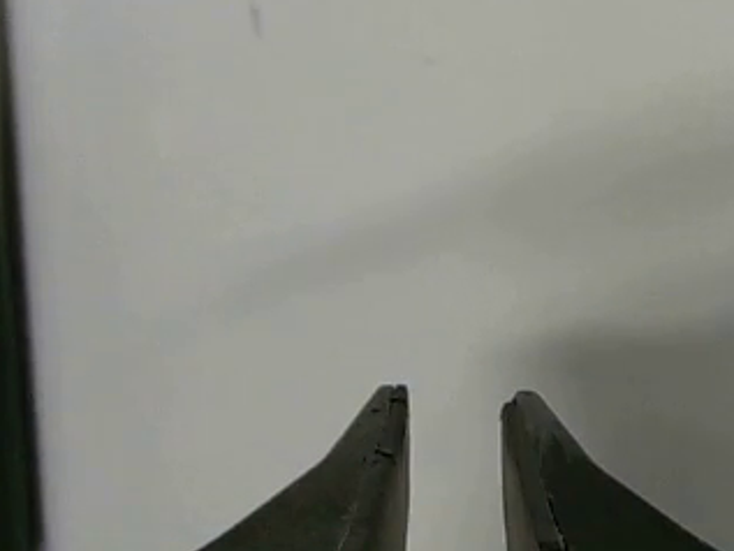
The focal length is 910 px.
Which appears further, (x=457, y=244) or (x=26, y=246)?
(x=26, y=246)

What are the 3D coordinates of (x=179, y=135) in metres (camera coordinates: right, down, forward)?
(-0.053, -0.040, 0.269)

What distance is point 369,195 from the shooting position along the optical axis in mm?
229

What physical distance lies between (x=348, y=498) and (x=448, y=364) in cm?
12.4

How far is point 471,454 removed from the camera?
0.217m

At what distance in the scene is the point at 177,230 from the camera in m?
0.273

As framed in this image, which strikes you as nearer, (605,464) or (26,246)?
(605,464)

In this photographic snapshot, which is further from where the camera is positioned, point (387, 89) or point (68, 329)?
point (68, 329)

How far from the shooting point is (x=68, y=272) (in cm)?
30.5

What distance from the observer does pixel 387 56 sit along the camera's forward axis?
22.3cm

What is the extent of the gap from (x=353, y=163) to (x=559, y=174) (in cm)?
5.7

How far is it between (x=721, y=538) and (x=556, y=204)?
0.079m

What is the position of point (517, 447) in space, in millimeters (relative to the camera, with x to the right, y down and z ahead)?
(19, 22, 114)

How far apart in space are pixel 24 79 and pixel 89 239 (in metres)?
0.060

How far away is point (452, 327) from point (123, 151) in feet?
0.411

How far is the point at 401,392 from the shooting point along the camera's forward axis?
0.486ft

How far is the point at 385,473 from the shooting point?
0.106m

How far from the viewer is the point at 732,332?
0.176 m

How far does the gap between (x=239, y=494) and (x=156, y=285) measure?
0.218 feet

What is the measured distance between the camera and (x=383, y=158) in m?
0.226

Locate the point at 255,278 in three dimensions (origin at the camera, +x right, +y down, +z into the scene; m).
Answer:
(-0.030, 0.001, 0.255)
